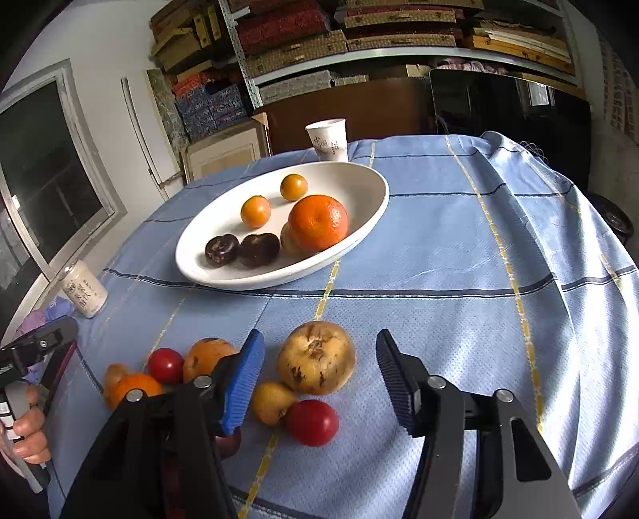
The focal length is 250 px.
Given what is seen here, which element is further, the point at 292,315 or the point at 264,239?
the point at 264,239

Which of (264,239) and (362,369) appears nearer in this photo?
(362,369)

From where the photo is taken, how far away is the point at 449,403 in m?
0.061

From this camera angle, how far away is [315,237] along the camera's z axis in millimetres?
181

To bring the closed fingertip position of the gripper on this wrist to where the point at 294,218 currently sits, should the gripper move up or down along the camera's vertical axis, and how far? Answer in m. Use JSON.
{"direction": "up", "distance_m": 0.077}

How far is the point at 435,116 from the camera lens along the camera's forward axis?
91.0 cm

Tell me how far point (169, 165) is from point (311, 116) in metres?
0.973

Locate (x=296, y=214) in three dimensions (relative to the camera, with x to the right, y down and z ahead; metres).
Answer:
(-0.019, -0.043, 0.182)

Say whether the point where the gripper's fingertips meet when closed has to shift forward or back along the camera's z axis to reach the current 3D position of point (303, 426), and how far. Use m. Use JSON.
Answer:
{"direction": "back", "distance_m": 0.021}

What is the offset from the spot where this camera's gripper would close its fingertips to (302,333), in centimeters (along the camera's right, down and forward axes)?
(-1.2, -0.2, 0.7)

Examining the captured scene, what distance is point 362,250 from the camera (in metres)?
0.231

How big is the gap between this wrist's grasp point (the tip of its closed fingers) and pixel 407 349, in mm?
60

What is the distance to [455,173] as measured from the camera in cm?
31.3

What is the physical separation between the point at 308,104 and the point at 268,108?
0.226 metres

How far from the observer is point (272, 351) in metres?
0.172

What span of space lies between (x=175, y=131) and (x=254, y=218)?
1.605 meters

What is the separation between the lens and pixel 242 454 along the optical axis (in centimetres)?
11.6

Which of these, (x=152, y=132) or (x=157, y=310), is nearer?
(x=157, y=310)

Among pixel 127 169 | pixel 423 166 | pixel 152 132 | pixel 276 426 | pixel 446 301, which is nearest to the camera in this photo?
pixel 276 426

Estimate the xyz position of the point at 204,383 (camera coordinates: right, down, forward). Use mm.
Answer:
(-40, 38, 72)

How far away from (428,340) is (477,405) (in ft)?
0.287

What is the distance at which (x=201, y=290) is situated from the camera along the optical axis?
0.802 feet

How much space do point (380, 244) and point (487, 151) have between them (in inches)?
13.79

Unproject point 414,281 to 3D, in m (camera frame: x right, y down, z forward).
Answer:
(0.074, 0.007, 0.187)

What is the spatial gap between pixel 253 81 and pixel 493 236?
139.7cm

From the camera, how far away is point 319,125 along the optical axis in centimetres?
40.4

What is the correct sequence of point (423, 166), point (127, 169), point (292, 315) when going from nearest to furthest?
point (292, 315) → point (423, 166) → point (127, 169)
